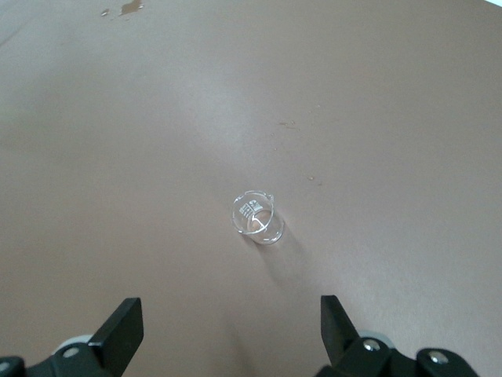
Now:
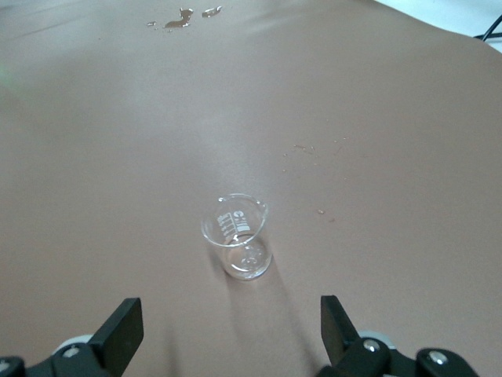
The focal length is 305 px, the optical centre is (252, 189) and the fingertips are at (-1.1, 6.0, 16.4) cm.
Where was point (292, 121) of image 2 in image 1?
[271, 99]
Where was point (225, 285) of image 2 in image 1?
[257, 251]
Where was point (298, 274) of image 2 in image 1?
[306, 231]
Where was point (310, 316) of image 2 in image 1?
[321, 258]
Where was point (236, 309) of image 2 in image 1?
[269, 265]
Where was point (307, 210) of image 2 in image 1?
[301, 180]
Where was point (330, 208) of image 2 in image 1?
[318, 174]
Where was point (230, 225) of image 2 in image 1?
[249, 210]
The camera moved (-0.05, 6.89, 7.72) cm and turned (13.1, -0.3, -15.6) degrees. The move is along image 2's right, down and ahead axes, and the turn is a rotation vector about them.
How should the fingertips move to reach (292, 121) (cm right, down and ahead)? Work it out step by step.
Same point in image 1: (271, 99)
Lens distortion: small
Without the rotation = (271, 99) rotated by (-13.1, 0.3, 15.6) degrees = (285, 179)
Shift in y = 179 − 121 = 58 px
Pixels from centre = 179 − 189 = -10 px
Depth = (focal length × move down − pixels from centre × move ahead) ÷ shift = (305 × 6.89 − (-10) × 7.72) ÷ 58 = (2101.45 − (-77.2)) ÷ 58 = 2178.65 ÷ 58 = 37.6 cm
Right of the camera = (x − centre x) × depth ÷ focal length = (292 − 252) × 37.6 ÷ 305 = 4.9 cm
Down from the camera = (y − centre y) × depth ÷ focal length = (121 − 189) × 37.6 ÷ 305 = -8.4 cm
From the fingertips = (right, down, depth) − fingertips = (4.9, -8.4, 37.6) − (-1.1, 6.0, 16.4) = (6.0, -14.4, 21.2) cm
Between the fingers? no
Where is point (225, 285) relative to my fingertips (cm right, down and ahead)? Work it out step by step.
Same point in image 1: (257, 251)
Lens distortion: small
Without the rotation = (257, 251) rotated by (-13.1, 0.3, 15.6) degrees = (231, 327)
Shift in y = 327 − 285 = 42 px
Pixels from centre = 327 − 189 = 138 px
Depth = (focal length × move down − pixels from centre × move ahead) ÷ shift = (305 × 6.89 − 138 × 7.72) ÷ 42 = (2101.45 − 1065.36) ÷ 42 = 1036.09 ÷ 42 = 24.7 cm
Right of the camera = (x − centre x) × depth ÷ focal length = (225 − 252) × 24.7 ÷ 305 = -2.2 cm
Down from the camera = (y − centre y) × depth ÷ focal length = (285 − 189) × 24.7 ÷ 305 = 7.8 cm
From the fingertips = (right, down, depth) − fingertips = (-2.2, 7.8, 24.7) − (-1.1, 6.0, 16.4) = (-1.1, 1.8, 8.3) cm
Between the fingers? no
